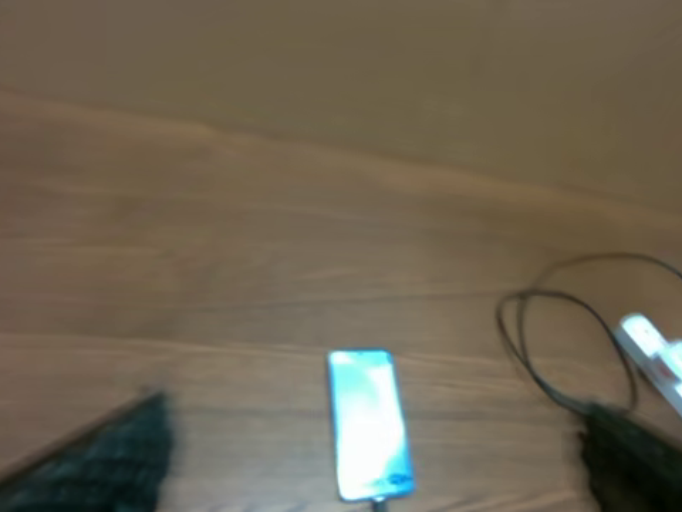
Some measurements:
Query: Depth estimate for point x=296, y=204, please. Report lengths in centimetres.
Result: Approx. 67.4 centimetres
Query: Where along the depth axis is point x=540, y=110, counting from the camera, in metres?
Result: Approx. 0.731 metres
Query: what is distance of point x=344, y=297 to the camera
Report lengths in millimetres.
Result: Approx. 594 millimetres
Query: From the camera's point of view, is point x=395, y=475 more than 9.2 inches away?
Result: Yes
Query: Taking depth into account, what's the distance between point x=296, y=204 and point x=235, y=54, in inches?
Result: Approx. 8.7 inches
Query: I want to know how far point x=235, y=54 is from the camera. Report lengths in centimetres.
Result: Approx. 65.4 centimetres
